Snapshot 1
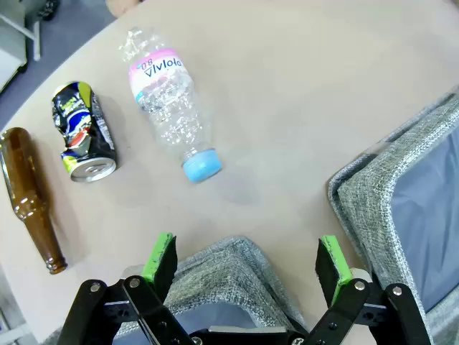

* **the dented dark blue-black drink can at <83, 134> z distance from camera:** 227 mm.
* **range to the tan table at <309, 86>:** 240 mm.
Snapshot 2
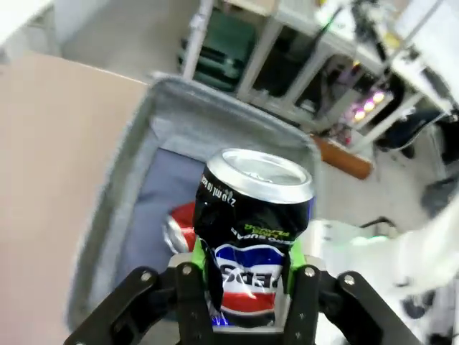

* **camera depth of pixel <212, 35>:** 1219 mm.
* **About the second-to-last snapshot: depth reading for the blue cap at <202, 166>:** 221 mm.
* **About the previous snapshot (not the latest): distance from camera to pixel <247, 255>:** 226 mm.
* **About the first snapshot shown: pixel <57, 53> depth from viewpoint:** 1322 mm.
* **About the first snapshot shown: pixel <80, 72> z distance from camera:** 283 mm.
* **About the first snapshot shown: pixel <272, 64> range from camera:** 247 mm.
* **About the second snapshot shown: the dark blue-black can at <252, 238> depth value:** 108 mm.
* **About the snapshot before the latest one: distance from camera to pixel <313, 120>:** 237 mm.
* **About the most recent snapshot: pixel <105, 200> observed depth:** 249 mm.
